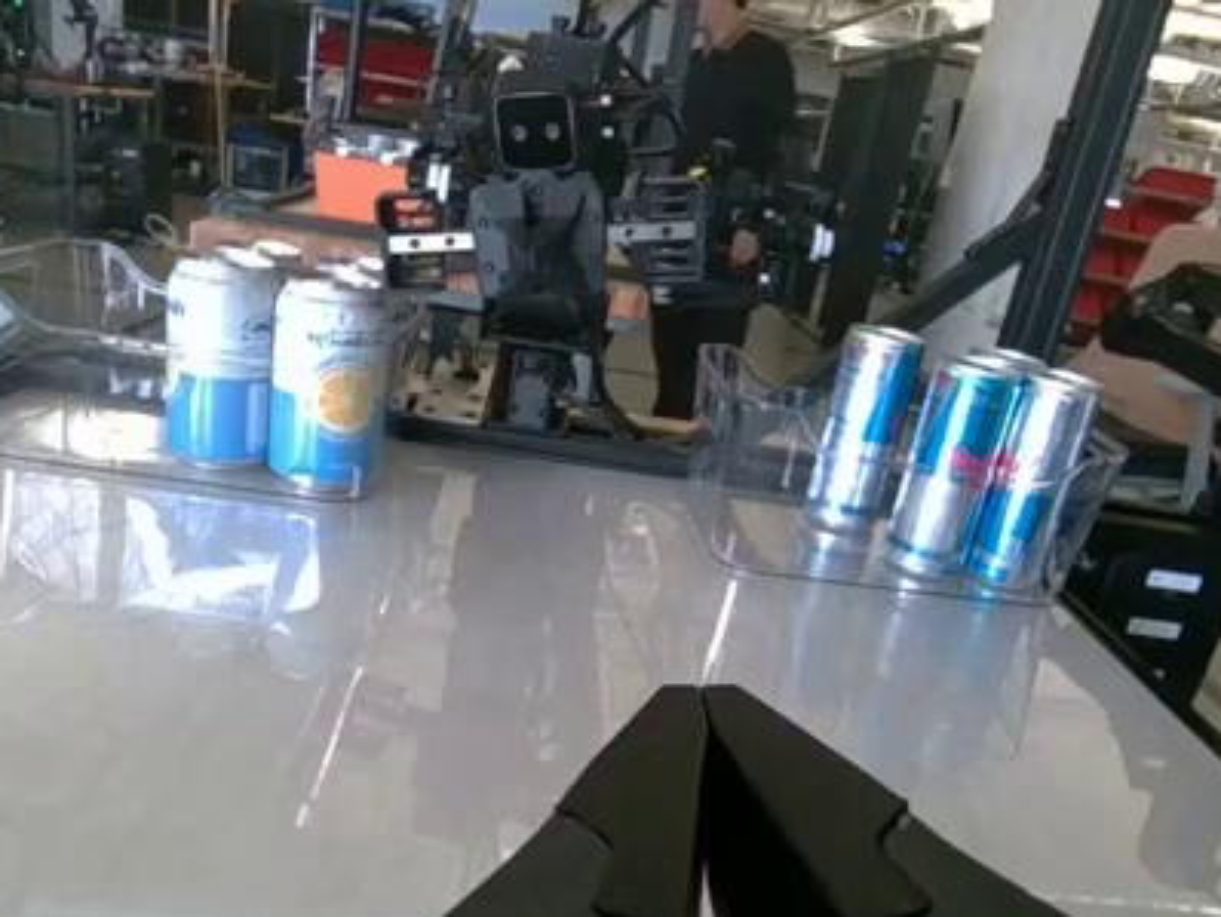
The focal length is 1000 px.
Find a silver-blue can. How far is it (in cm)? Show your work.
Position in the image: (222, 289)
Edge pixels: (170, 358), (271, 358)
Size in pixels = 271 - 170 = 101 px
Physical size: about 6.1 cm
Depth = focal length * physical size / size in pixels = 1000 * 6.1 / 101 = 60.4 cm
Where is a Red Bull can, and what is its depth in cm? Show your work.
Position in the image: (977, 384)
Edge pixels: (914, 454), (989, 478)
Size in pixels = sqrt((989 - 914)^2 + (478 - 454)^2) = 79 px
Physical size: about 5.1 cm
Depth = focal length * physical size / size in pixels = 1000 * 5.1 / 79 = 64.6 cm
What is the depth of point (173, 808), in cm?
33.1
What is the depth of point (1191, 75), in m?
3.540
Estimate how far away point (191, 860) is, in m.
0.310
